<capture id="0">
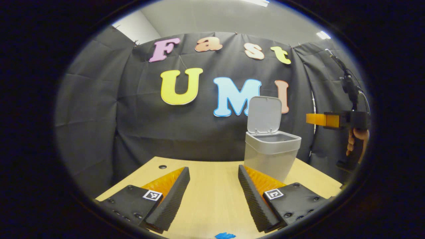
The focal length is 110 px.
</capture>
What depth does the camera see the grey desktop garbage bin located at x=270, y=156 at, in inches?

About 13.8 inches.

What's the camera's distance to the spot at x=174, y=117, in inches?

About 31.3 inches.

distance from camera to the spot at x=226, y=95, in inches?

About 30.3 inches.

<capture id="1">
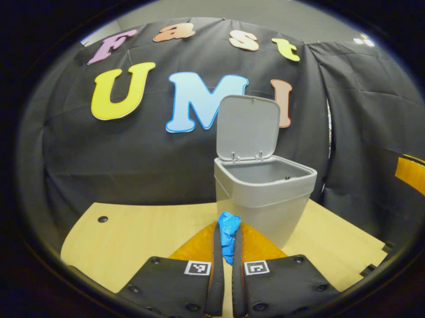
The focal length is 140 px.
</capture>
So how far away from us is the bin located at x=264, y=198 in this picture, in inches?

About 9.4 inches.

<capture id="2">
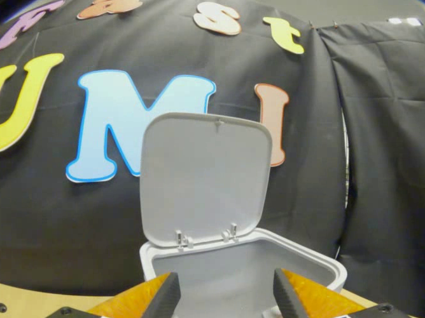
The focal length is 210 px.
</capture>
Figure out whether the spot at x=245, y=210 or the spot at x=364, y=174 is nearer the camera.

The spot at x=245, y=210.

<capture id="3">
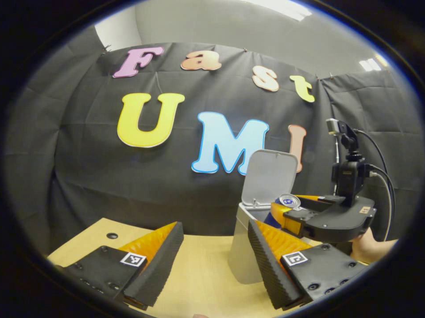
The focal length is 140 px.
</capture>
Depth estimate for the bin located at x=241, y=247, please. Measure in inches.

About 14.3 inches.

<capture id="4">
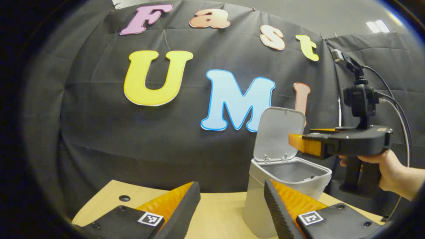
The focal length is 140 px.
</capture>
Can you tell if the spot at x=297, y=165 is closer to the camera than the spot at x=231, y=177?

Yes.

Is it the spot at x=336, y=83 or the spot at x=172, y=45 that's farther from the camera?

The spot at x=336, y=83.

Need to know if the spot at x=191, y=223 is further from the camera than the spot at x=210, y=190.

No.

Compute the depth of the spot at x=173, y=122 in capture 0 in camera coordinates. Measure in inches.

About 31.4 inches.

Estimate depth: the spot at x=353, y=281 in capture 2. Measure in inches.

About 22.1 inches.

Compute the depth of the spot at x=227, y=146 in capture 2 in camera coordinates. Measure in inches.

About 12.6 inches.

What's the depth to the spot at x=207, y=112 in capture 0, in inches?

About 31.6 inches.

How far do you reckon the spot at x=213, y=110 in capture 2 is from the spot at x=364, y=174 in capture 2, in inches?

About 26.6 inches.

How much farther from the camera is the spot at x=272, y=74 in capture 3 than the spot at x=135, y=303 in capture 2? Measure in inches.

28.2 inches.

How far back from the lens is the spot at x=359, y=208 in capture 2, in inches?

About 26.4 inches.

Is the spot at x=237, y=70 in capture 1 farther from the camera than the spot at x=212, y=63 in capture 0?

No.

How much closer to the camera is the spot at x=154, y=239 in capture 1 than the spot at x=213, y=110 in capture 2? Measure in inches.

7.4 inches.

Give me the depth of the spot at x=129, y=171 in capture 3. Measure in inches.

About 24.6 inches.

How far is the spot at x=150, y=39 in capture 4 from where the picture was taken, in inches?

About 25.1 inches.

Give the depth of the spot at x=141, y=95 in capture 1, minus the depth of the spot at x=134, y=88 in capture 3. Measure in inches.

-3.6 inches.

